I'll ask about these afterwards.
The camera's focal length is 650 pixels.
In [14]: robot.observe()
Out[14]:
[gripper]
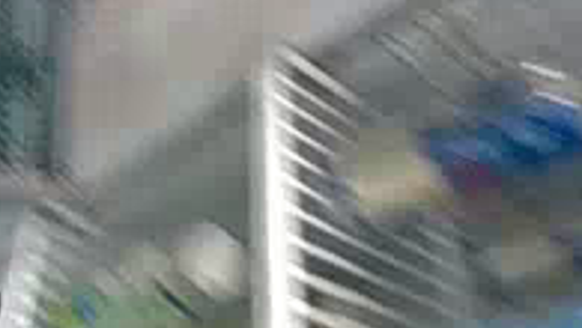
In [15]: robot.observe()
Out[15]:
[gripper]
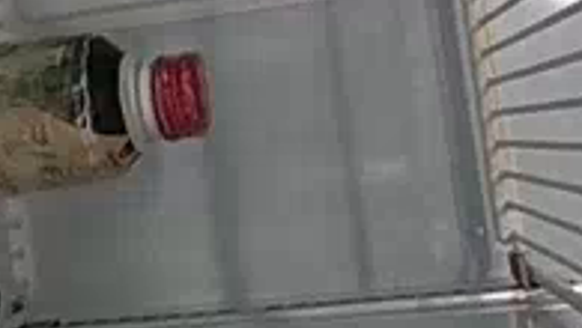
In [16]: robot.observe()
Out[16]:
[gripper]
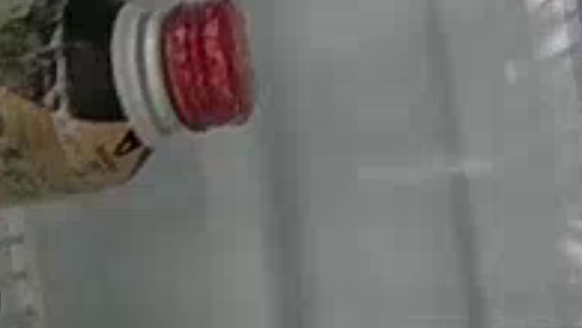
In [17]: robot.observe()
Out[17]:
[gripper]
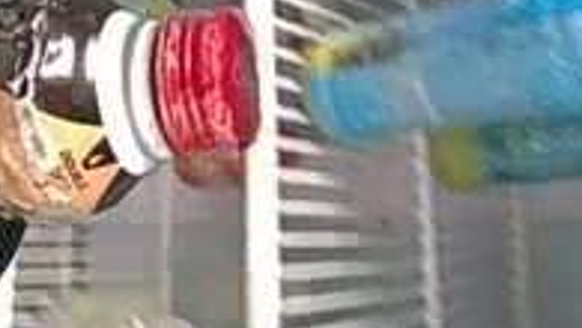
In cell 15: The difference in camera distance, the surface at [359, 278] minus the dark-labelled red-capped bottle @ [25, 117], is 0.148 m.
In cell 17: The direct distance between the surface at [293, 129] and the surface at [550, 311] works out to 0.336 m.
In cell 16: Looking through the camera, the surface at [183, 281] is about 0.313 m away.
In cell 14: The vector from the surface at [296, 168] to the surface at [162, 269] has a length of 0.132 m.
